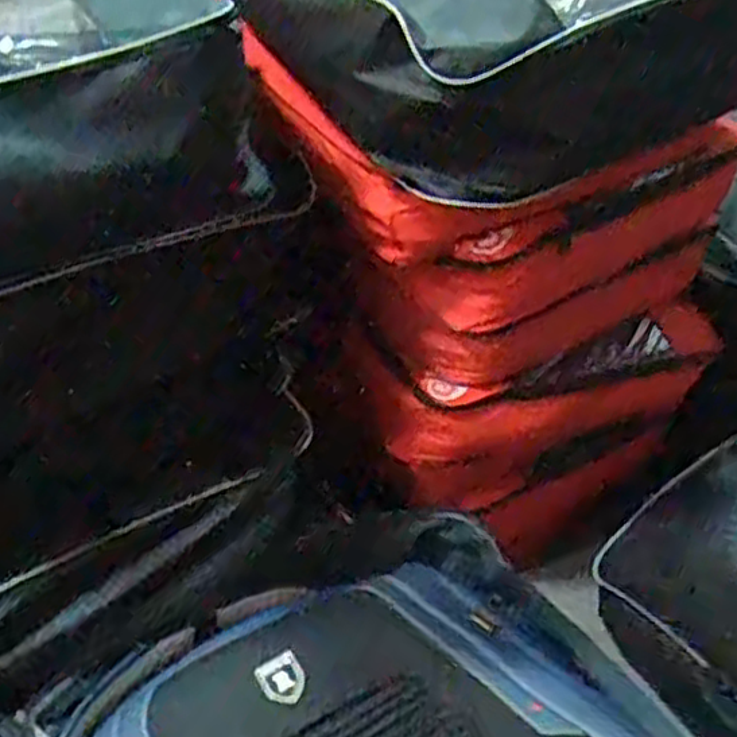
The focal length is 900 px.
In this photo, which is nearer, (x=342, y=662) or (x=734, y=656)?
(x=342, y=662)

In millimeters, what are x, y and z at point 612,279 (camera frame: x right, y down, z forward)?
(313, -115, 1146)

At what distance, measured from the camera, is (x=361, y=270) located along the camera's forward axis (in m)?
1.112

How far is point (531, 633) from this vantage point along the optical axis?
961 millimetres

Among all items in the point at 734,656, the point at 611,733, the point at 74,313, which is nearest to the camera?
the point at 611,733

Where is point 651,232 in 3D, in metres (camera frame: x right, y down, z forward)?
(0.369, -0.178, 1.159)

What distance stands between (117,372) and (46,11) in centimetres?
41.5

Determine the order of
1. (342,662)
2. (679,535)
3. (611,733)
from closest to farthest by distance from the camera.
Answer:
(611,733)
(342,662)
(679,535)

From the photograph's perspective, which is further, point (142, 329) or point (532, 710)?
point (142, 329)

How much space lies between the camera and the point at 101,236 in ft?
3.239

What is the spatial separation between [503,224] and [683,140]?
25.8cm

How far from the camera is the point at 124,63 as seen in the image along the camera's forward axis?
0.864 meters

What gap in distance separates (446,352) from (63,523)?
51.6 centimetres

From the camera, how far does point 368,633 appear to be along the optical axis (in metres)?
0.965

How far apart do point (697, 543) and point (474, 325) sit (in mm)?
515

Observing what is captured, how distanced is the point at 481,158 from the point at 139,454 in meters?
0.554

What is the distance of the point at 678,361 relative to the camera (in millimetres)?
1331

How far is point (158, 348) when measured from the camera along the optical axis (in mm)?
1096

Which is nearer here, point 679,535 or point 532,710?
point 532,710

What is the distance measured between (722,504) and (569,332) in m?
0.427

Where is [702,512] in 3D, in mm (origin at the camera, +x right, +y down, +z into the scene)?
(509, 218, 1389)

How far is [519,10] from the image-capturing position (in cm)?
84.2

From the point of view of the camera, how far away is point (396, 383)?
120.9 centimetres
